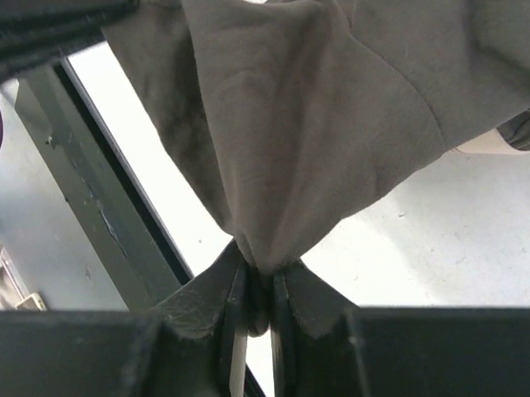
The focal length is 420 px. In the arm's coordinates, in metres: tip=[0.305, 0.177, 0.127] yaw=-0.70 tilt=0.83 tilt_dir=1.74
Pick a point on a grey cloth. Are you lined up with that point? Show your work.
Grey cloth: at (312, 92)
Going straight down, the gripper lands at: (390, 169)
Error right in the image: about 0.015 m (measured in the arm's xy plane; from this camera angle, the point appears left of the landing spot)
Error up in the image: about 0.055 m
Image right, in the arm's axes = (cos(yaw), sin(yaw)) = (cos(-0.70), sin(-0.70)) = (0.765, -0.644)
Image up, in the arm's axes = (-sin(yaw), cos(yaw)) = (0.644, 0.765)
Move = error right * image right + error up * image up = 0.015 * (0.765, -0.644) + 0.055 * (0.644, 0.765) = (0.047, 0.032) m
Goal = tip + move = (0.305, 0.177) + (0.047, 0.032) = (0.352, 0.209) m
Length of the move = sqrt(0.047^2 + 0.032^2) = 0.057 m
Lined up (within 0.02 m)? 0.057 >= 0.02, so no
